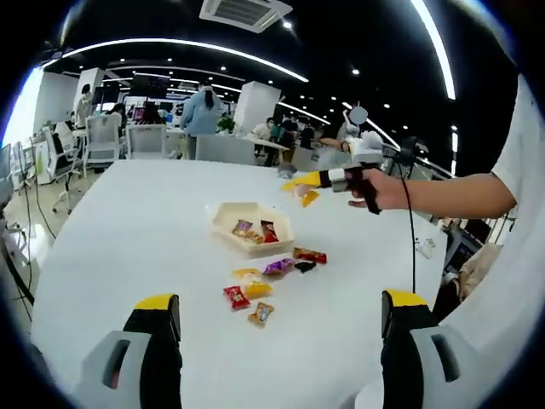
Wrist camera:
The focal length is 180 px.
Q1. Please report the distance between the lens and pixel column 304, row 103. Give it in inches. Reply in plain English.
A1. From where the picture was taken, pixel column 304, row 103 is about 217.0 inches away.

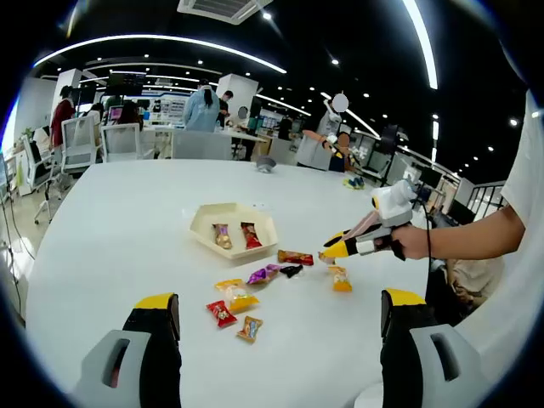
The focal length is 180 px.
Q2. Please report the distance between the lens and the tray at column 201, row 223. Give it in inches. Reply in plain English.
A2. From where the picture was taken, the tray at column 201, row 223 is about 16.1 inches away.

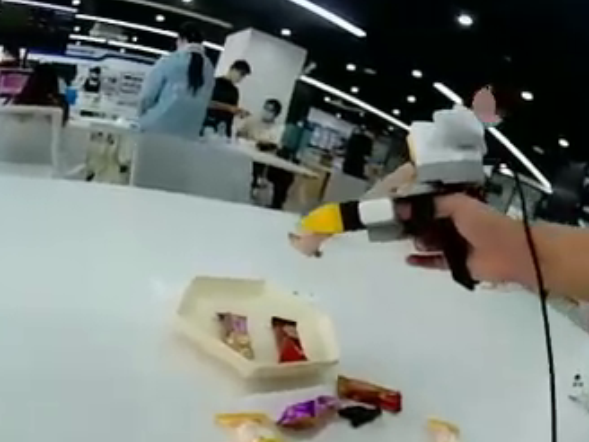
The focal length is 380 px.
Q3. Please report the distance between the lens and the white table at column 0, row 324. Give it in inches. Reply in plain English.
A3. From where the picture was taken, the white table at column 0, row 324 is about 11.9 inches away.

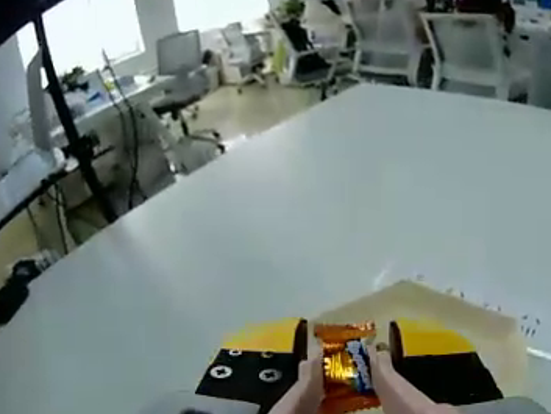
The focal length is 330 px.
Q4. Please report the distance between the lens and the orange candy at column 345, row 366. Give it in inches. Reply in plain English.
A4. From where the picture was taken, the orange candy at column 345, row 366 is about 4.1 inches away.

